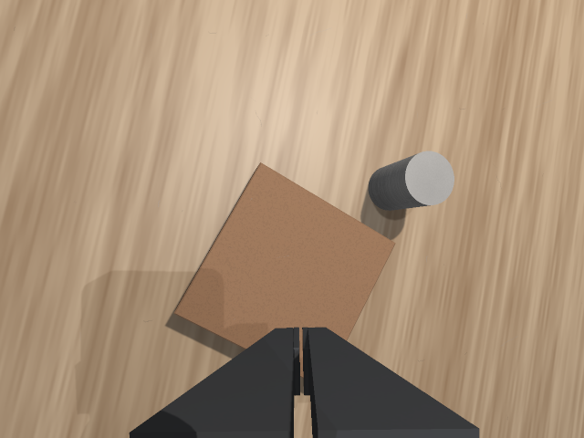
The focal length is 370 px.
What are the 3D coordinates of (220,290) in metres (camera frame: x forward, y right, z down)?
(0.224, -0.043, 0.043)

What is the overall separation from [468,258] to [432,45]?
6.68 inches

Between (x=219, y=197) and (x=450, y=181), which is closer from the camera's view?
(x=450, y=181)

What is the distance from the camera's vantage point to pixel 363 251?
9.63 inches

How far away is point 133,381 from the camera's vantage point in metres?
0.237

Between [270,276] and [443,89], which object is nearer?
[270,276]

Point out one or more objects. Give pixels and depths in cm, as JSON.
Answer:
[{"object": "cylinder", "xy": [412, 182], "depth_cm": 22.3}, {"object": "box", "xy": [284, 265], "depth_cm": 23.3}]

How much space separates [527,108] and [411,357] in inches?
8.81

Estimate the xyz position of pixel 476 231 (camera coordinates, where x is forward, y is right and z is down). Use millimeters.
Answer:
(293, 146, 10)

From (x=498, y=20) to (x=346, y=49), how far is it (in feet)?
0.452

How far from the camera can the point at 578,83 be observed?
1.049ft

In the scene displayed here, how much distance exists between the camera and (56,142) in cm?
23.3

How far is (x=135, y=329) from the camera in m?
0.238

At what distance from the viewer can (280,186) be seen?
0.770ft

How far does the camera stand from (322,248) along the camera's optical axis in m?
0.239

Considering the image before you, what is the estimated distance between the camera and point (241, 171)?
0.841 feet

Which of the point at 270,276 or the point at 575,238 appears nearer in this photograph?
the point at 270,276

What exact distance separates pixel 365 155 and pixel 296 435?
205 mm
